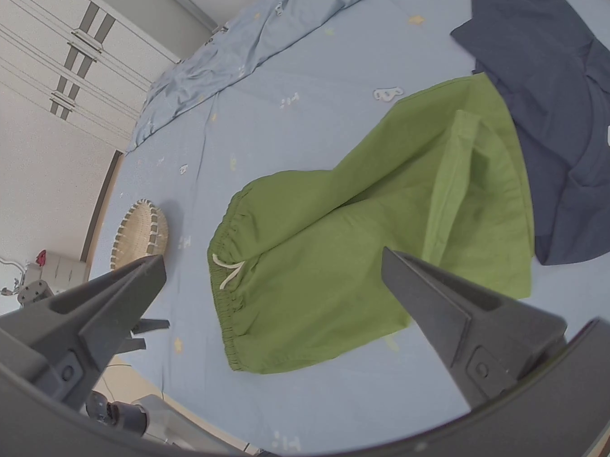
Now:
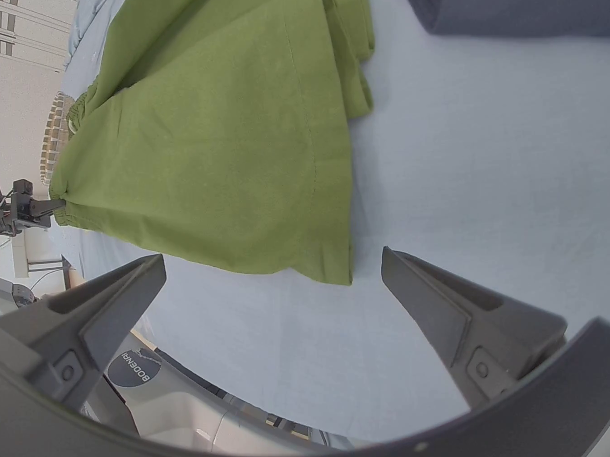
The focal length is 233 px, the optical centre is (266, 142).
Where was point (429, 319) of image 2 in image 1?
on the gripper
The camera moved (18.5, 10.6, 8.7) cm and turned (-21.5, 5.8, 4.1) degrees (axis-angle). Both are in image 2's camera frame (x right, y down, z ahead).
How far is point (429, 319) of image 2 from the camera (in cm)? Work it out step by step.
In image 1: it moves with the camera, so can't triangulate
Depth: about 5.2 cm
